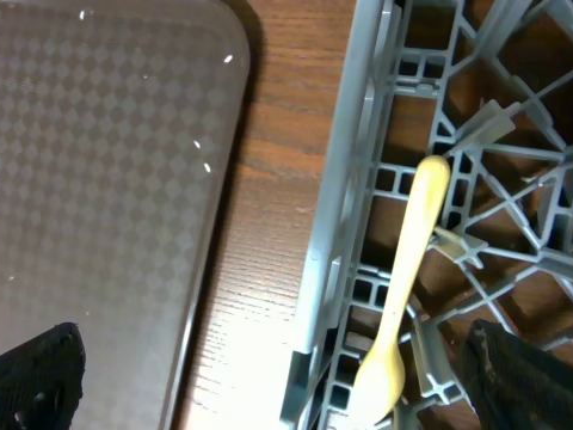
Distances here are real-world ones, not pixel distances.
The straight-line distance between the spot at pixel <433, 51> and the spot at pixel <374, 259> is 12.4 cm.
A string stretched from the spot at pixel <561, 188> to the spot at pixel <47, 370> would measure 23.4 cm.
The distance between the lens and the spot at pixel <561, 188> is 20.5 cm.
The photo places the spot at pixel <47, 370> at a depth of 7.8 cm.
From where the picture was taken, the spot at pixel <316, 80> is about 25.1 cm away.
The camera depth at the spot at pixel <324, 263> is 15.3 cm.
